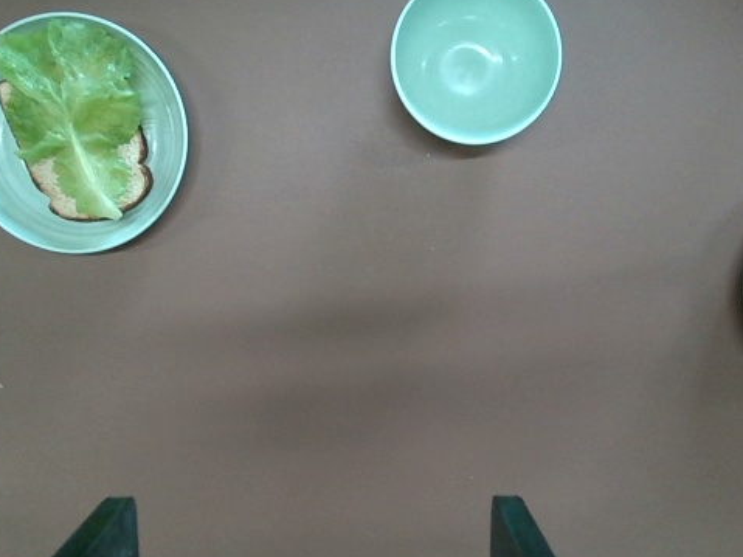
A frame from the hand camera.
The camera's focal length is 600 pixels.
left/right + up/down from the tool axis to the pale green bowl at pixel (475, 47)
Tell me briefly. Roughly 0.111 metres right and 0.228 metres up.
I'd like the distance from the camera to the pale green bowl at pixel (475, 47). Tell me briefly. That's 0.500 metres.
